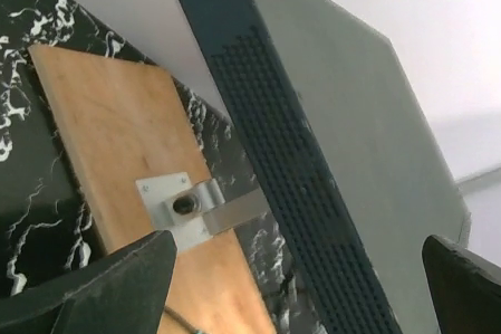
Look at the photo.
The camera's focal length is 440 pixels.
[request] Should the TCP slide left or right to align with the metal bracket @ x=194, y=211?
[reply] left
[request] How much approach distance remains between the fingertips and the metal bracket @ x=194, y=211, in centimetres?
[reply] 23.4 cm
